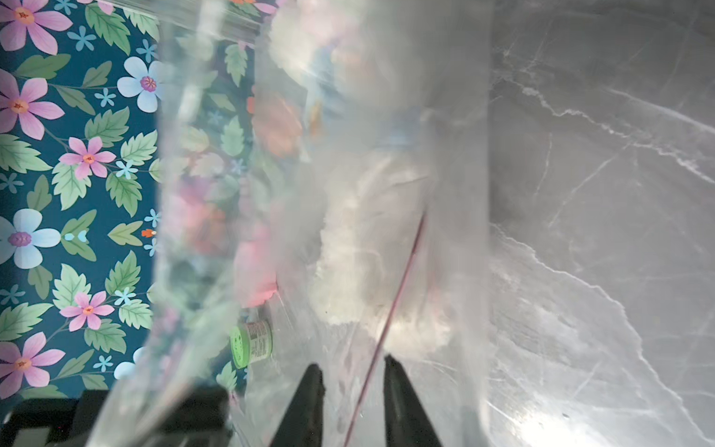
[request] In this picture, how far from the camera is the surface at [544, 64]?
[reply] I'd say 20.6 centimeters.
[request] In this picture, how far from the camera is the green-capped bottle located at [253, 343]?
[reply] I'd say 54.9 centimeters.
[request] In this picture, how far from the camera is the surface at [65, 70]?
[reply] I'd say 46.6 centimeters.
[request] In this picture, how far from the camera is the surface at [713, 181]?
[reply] I'd say 15.4 centimeters.
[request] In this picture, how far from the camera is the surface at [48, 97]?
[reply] I'd say 46.0 centimeters.
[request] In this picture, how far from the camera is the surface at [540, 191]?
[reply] I'd say 21.3 centimeters.
